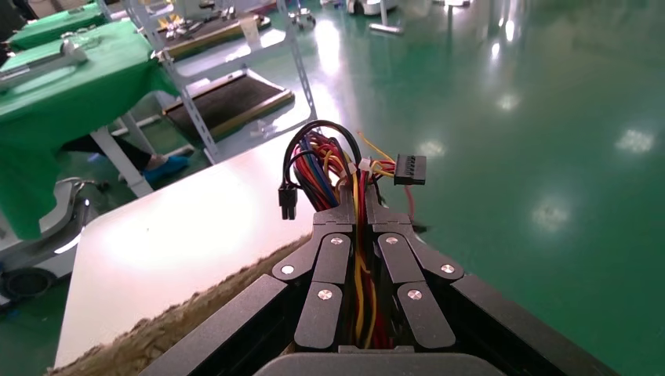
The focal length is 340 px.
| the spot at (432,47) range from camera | 2.86 m |
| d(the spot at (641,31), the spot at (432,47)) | 1.38 m |
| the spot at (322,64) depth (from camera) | 3.13 m |
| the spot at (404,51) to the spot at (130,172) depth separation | 1.66 m |
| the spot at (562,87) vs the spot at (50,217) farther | The spot at (562,87) |
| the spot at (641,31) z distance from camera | 2.30 m |
